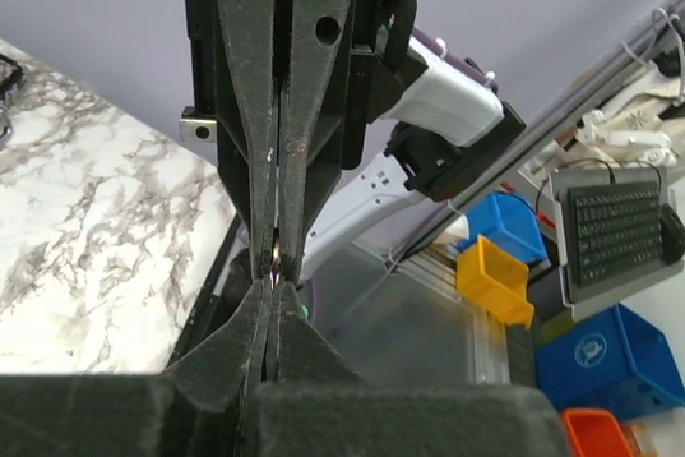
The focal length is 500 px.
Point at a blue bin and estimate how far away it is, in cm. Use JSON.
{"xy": [503, 217], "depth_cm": 107.6}
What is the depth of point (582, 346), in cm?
223.0
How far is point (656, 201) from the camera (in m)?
0.80
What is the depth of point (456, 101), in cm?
42.3
